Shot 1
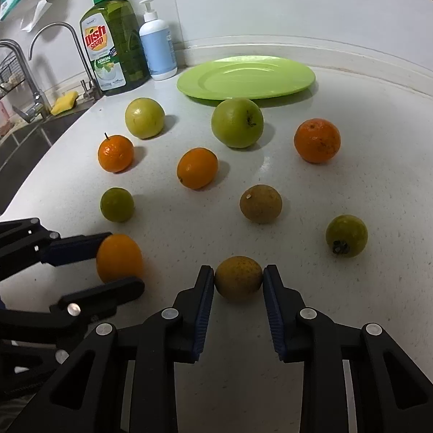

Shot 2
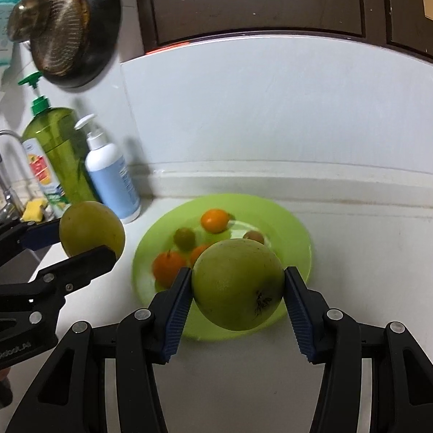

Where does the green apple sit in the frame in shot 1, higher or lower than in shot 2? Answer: higher
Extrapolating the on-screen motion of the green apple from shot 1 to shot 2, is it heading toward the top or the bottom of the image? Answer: the bottom
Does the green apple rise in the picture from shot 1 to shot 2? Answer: no
